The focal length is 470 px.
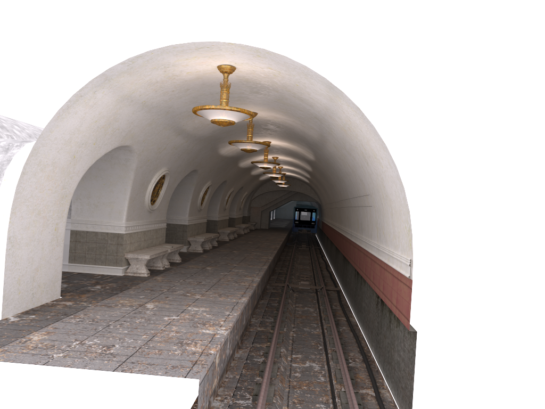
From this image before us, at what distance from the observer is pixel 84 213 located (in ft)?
36.1

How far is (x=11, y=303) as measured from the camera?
6804 mm

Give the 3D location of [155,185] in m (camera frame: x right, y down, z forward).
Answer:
(-3.07, -0.49, 12.33)

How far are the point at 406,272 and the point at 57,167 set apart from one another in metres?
5.55

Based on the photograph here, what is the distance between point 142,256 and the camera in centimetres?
1097

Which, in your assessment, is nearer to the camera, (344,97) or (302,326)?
(344,97)

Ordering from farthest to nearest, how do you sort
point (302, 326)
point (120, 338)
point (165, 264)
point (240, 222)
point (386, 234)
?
point (240, 222), point (165, 264), point (302, 326), point (386, 234), point (120, 338)

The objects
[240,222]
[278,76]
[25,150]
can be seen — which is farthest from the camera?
[240,222]

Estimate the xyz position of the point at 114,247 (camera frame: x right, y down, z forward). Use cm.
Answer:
(-367, 99, 1094)

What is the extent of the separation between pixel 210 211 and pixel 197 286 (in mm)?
12922

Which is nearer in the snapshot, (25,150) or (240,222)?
(25,150)

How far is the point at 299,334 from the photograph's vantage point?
11.1 metres

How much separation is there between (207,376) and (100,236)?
261 inches

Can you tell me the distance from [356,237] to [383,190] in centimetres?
481

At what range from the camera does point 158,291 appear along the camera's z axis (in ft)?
30.6

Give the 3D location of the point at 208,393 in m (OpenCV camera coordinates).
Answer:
(-0.74, 2.19, 5.47)

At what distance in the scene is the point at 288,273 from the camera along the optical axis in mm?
18759

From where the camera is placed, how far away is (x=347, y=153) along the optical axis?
31.9 feet

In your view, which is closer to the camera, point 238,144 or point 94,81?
point 94,81

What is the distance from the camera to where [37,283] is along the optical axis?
293 inches

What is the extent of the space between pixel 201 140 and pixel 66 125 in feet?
19.9

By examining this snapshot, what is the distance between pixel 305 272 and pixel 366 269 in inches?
452

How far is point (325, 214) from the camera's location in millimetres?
29834
